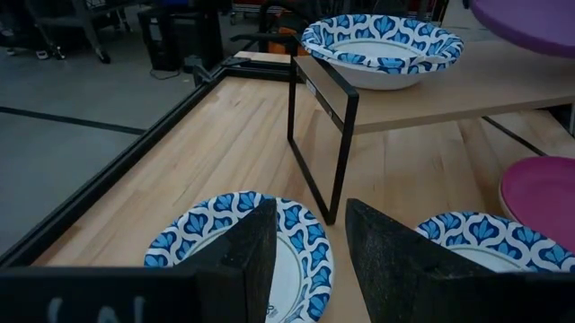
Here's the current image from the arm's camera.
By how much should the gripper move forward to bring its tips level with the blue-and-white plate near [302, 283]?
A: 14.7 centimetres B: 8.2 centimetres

A

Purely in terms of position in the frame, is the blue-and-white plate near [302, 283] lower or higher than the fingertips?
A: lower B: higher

A

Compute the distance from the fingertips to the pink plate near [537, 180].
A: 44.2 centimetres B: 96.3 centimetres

A

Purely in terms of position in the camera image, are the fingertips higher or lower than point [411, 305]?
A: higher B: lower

A

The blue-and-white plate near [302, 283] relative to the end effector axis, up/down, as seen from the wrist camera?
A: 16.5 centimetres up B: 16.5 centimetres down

B

